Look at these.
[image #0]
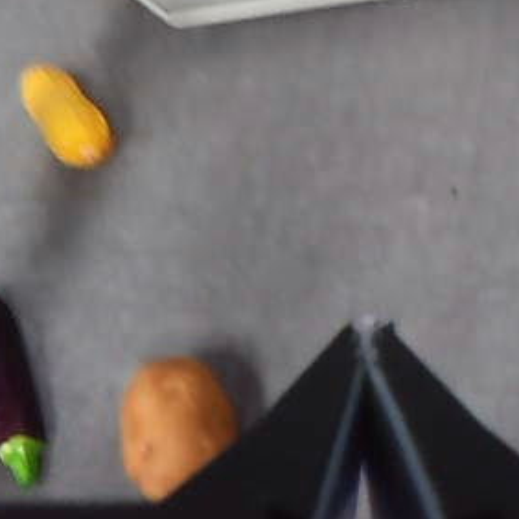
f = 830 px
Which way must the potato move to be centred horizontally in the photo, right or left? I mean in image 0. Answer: Right.
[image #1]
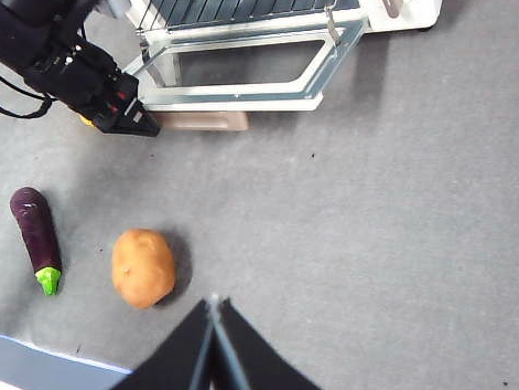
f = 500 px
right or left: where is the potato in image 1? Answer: Left.
